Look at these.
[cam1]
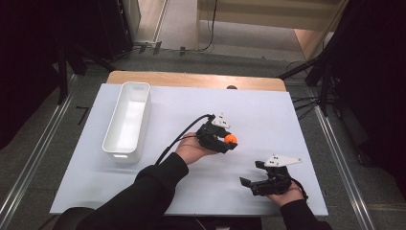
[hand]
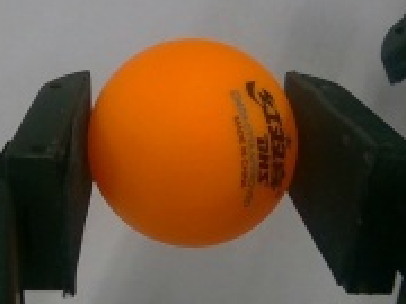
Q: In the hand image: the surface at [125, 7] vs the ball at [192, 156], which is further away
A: The surface at [125, 7] is farther.
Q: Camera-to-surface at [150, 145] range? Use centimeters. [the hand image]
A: 8.0 cm, roughly.
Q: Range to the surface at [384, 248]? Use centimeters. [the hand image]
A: Its depth is about 8.2 cm.
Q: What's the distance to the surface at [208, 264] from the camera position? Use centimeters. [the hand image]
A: It's about 17.2 cm away.
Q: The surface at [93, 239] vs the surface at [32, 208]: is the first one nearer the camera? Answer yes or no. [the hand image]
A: no
